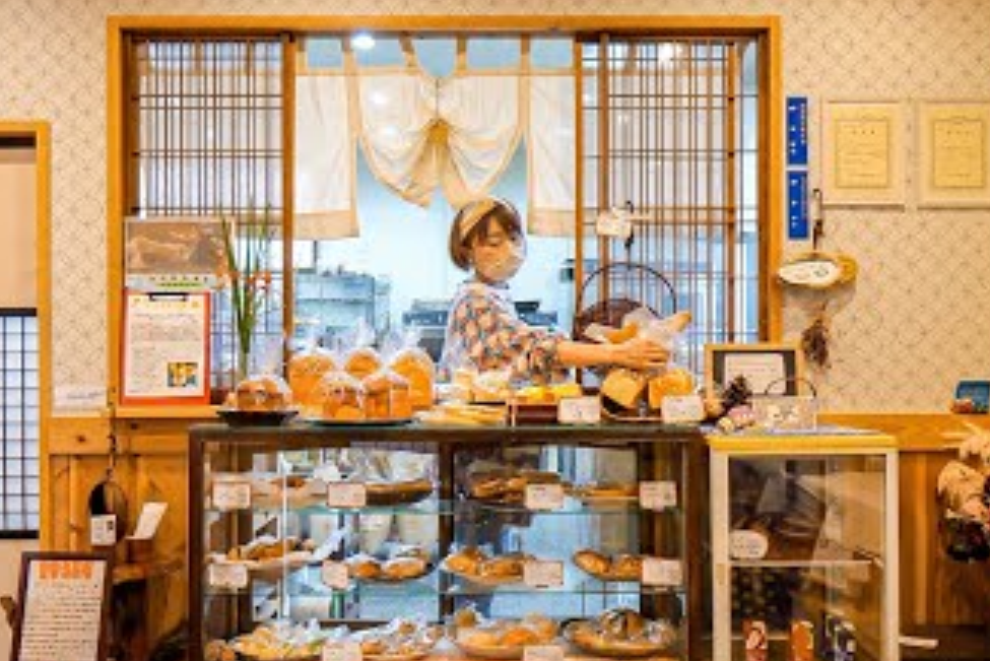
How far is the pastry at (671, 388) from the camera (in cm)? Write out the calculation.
Opposite edges: (646, 398), (693, 376)
Actual size ≈ 17.6 cm
Size in pixels = √((693 - 646)² + (398 - 376)²) = 52 px
Focal length ≈ 1090 px
Depth = focal length × actual size / size in pixels = 1090 × 17.6 / 52 = 368.9 cm
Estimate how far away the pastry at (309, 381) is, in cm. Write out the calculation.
Opposite edges: (307, 348), (307, 407)
Actual size ≈ 20.4 cm
Size in pixels = 407 - 348 = 59 px
Depth = focal length × actual size / size in pixels = 1090 × 20.4 / 59 = 376.9 cm
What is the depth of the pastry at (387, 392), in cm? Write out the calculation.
Opposite edges: (387, 369), (387, 420)
Actual size ≈ 16.9 cm
Size in pixels = 420 - 369 = 51 px
Depth = focal length × actual size / size in pixels = 1090 × 16.9 / 51 = 361.2 cm
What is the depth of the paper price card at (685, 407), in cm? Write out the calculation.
Opposite edges: (660, 409), (704, 409)
Actual size ≈ 14.6 cm
Size in pixels = 704 - 660 = 44 px
Depth = focal length × actual size / size in pixels = 1090 × 14.6 / 44 = 361.7 cm
